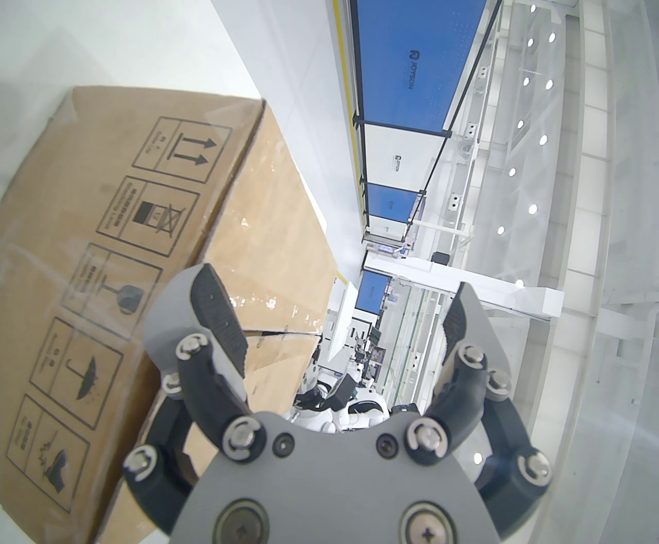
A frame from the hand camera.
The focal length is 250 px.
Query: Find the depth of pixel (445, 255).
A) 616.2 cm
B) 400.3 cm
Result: A
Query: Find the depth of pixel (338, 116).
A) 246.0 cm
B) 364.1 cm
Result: A
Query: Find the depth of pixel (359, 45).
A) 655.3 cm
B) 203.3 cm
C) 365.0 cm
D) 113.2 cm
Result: B
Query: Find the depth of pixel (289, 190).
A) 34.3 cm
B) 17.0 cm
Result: B
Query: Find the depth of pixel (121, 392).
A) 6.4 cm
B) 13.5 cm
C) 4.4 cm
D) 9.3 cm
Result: D
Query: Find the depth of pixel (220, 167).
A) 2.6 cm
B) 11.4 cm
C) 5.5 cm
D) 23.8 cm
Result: B
